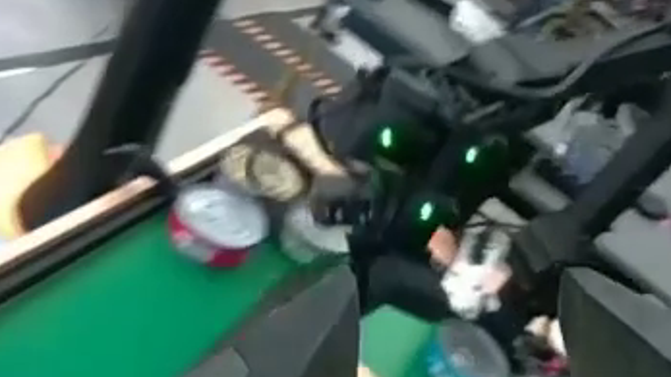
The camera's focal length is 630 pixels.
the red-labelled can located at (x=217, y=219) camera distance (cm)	59.7
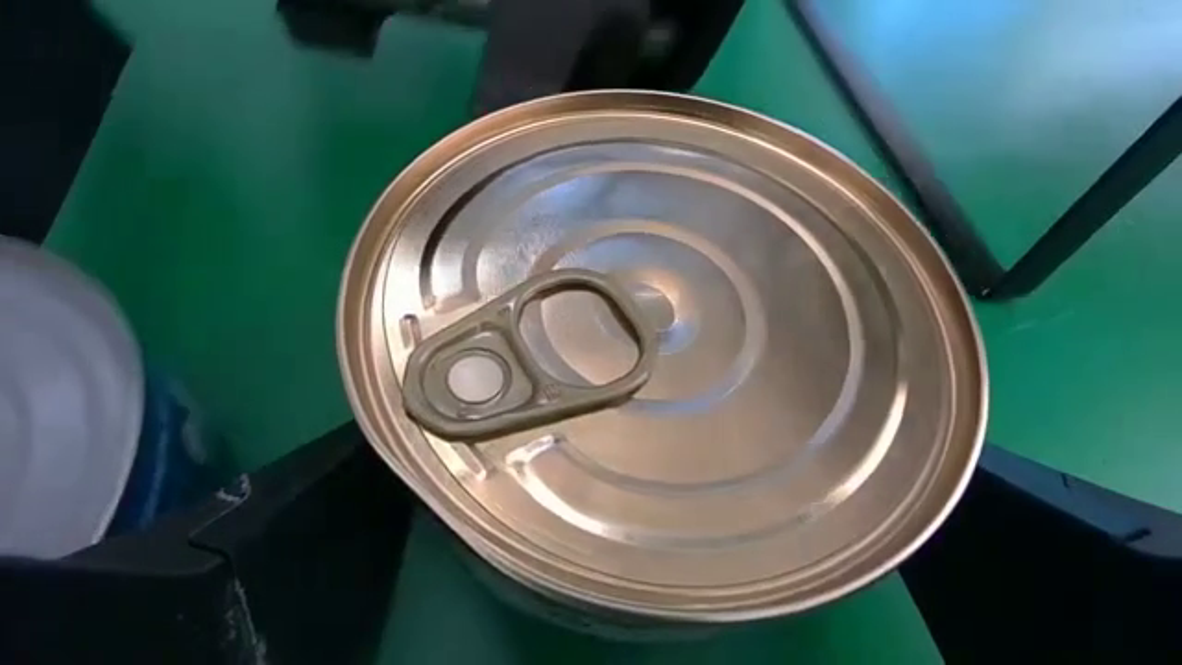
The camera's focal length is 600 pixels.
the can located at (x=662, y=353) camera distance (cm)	8.8
